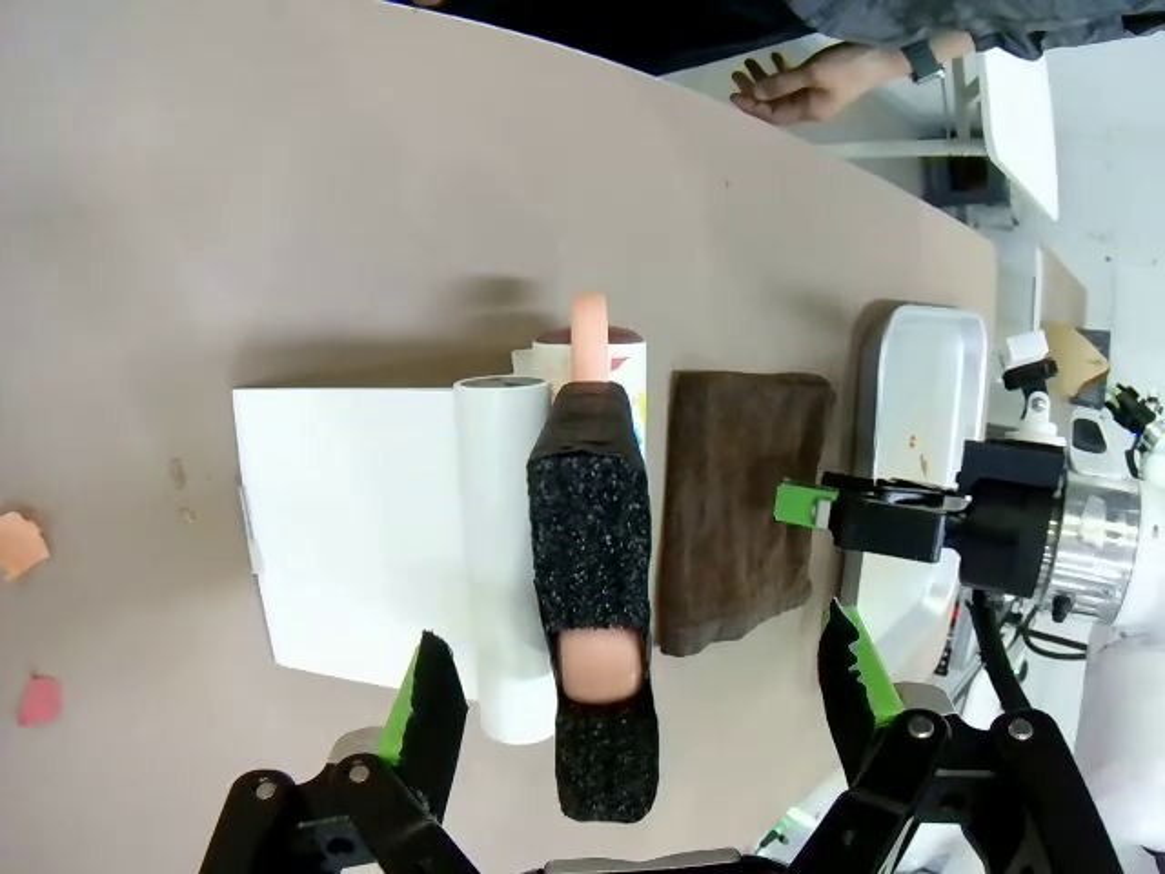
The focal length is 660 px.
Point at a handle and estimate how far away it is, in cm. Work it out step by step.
Pixel: (594, 545)
Opposite edges: (534, 564), (650, 556)
Apparent span = √((650 - 534)² + (564 - 556)²) = 116 px
Actual span ≈ 2.0 cm
Depth = focal length · actual span / apparent span = 660 · 2.0 / 116 = 11.4 cm
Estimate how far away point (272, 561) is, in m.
0.210
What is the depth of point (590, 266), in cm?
28.9
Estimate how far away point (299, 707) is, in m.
0.233
